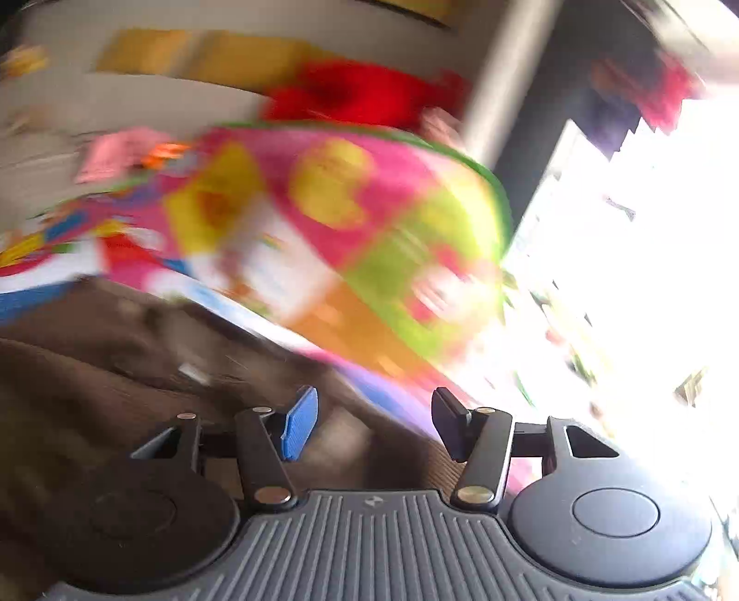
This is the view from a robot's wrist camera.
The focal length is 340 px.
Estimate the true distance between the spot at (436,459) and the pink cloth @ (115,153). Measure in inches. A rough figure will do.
around 38 inches

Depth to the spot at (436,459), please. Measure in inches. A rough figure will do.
around 8 inches

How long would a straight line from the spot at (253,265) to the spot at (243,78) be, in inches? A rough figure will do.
around 36 inches

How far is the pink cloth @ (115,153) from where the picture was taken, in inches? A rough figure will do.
around 24 inches

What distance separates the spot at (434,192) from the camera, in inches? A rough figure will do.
around 17 inches

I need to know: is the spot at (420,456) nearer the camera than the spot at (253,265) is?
yes

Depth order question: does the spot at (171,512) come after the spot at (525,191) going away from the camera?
no

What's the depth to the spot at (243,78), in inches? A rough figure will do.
around 37 inches

